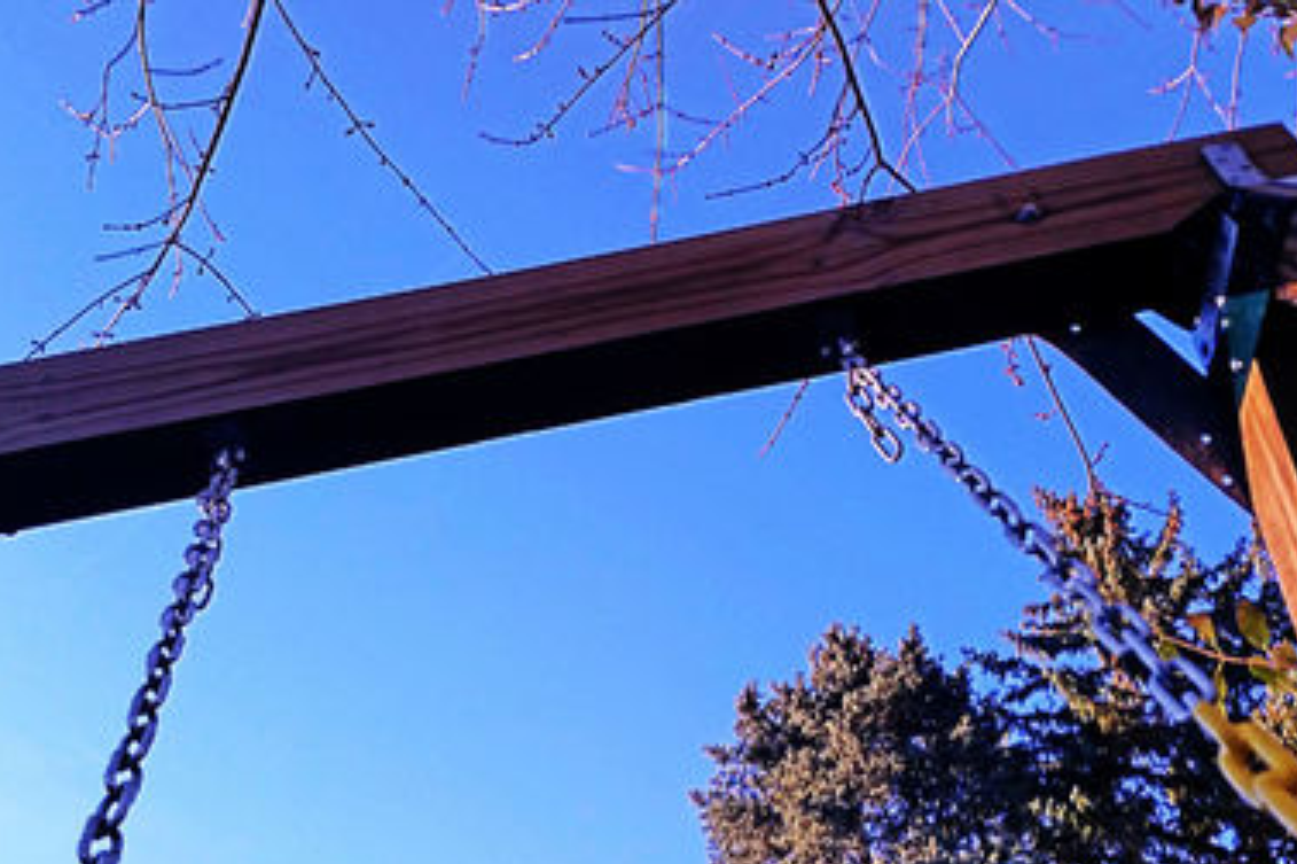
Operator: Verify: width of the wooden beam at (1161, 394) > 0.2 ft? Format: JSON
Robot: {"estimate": true}
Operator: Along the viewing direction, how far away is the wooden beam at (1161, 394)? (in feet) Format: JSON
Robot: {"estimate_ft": 5.4}
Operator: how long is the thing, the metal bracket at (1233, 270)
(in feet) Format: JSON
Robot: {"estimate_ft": 0.9}
